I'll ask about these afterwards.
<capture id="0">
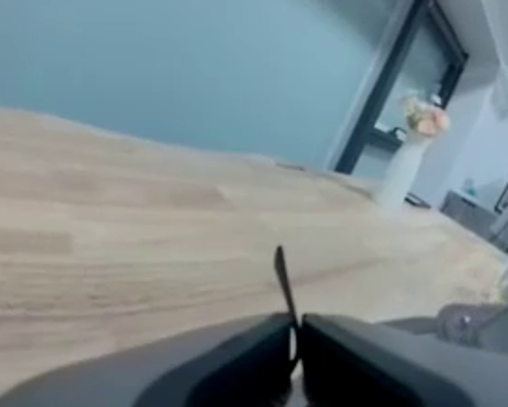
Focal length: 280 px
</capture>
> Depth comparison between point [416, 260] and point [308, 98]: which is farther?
point [308, 98]
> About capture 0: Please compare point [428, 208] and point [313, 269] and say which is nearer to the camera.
point [313, 269]
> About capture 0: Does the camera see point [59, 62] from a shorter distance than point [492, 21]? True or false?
true
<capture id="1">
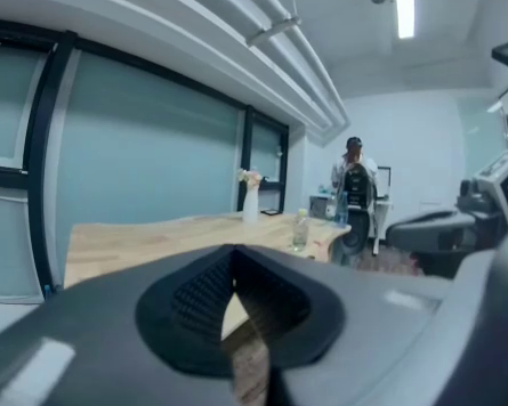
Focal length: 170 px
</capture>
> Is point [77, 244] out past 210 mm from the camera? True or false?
true
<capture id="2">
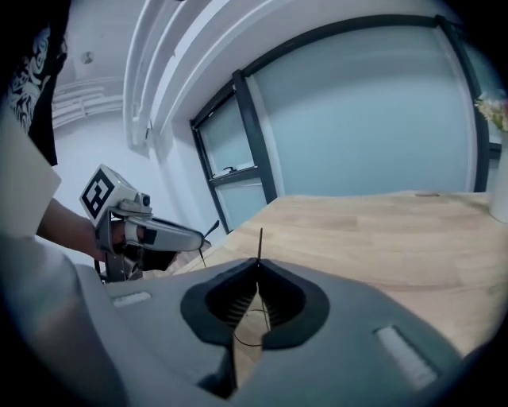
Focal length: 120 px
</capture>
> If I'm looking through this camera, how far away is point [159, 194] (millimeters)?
1836 mm
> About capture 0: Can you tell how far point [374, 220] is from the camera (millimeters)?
666 mm
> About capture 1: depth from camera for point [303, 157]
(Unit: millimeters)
2610 mm
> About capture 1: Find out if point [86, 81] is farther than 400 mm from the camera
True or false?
true
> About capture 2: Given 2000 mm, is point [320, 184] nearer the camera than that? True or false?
true
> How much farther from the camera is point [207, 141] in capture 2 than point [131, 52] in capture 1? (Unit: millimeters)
793 mm
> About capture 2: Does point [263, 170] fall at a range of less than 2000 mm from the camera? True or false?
true
